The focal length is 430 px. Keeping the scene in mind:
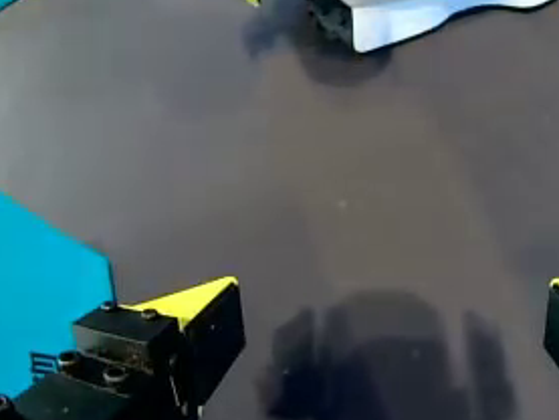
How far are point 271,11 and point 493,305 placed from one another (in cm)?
28.8

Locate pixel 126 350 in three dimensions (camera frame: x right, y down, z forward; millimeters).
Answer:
(-32, 29, 80)

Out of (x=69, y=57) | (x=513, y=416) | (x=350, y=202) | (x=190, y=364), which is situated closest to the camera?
(x=190, y=364)

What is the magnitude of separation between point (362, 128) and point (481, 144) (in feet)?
0.265

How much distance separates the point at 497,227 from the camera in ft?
0.762

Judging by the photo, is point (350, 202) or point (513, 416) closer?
point (513, 416)

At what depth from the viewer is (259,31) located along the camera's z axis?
0.333 m

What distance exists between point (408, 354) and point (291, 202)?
11.6cm

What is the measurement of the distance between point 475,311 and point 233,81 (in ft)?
0.770

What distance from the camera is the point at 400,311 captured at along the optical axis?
231 millimetres

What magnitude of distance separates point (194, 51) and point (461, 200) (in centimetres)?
24.4

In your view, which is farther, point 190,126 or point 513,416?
point 190,126

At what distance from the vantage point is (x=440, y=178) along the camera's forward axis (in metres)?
0.252

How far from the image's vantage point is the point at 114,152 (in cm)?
32.1

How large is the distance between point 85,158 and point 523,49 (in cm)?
36.1

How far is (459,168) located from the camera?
251mm

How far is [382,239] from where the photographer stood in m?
0.249

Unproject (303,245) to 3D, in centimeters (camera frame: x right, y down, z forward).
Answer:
(1.4, 2.1, 25.9)

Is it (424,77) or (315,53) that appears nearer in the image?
(424,77)

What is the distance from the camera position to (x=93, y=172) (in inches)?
12.56

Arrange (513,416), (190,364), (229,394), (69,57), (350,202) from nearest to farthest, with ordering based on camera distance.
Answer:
(190,364), (513,416), (229,394), (350,202), (69,57)

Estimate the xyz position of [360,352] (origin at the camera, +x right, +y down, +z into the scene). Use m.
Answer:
(0.041, 0.081, 0.229)

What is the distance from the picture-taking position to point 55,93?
368 millimetres
